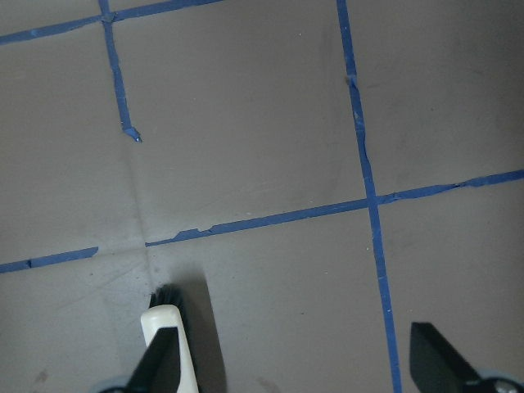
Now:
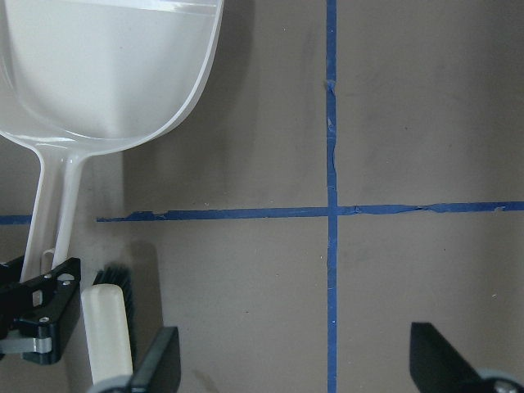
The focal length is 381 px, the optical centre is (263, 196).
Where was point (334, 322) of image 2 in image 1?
[390, 311]
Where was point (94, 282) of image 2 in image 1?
[150, 306]
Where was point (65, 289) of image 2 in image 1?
moved
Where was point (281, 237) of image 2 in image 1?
[325, 234]
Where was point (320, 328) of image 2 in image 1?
[377, 319]
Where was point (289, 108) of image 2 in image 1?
[315, 108]
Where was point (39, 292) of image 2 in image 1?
moved
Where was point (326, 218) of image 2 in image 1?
[366, 209]
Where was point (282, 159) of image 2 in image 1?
[315, 158]
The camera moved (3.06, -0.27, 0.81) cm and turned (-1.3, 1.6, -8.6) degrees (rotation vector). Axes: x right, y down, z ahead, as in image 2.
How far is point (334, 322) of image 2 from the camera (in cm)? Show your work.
In image 1: (390, 311)
Lens distortion: small
Without the rotation = (390, 311) rotated by (1.3, -1.6, 8.6) degrees = (360, 317)
Shift in x = 360 - 334 = 26 px
Pixels from centre = 360 - 263 = 97 px
Depth = (focal length * move right - pixels from centre * move ahead) / shift = (381 * 3.06 - 97 * 0.81) / 26 = (1165.86 - 78.57) / 26 = 1087.29 / 26 = 41.8 cm
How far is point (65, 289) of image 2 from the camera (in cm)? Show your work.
In image 1: it moved, so can't triangulate
Estimated depth ≈ 26.8 cm
